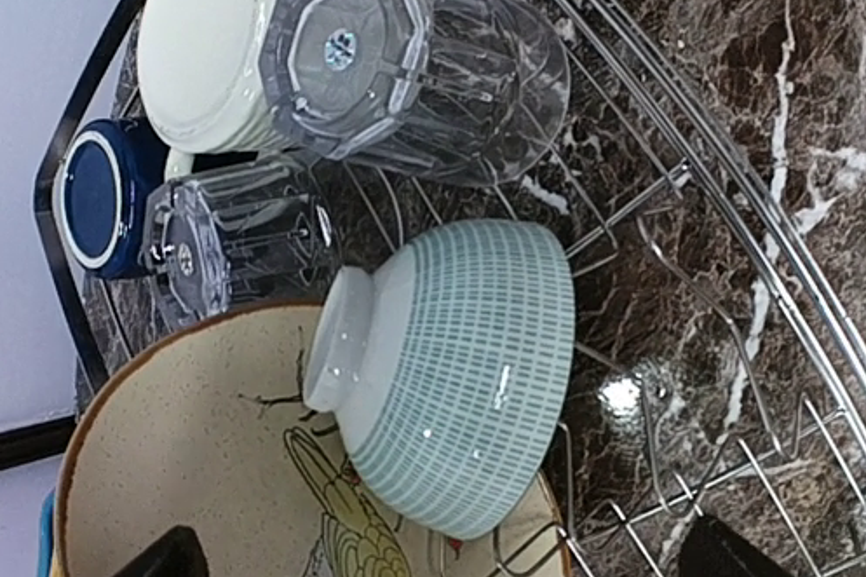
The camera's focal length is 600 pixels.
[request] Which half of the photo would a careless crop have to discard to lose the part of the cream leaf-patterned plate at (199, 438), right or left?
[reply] left
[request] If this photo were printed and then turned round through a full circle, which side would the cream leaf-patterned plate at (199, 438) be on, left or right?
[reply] left
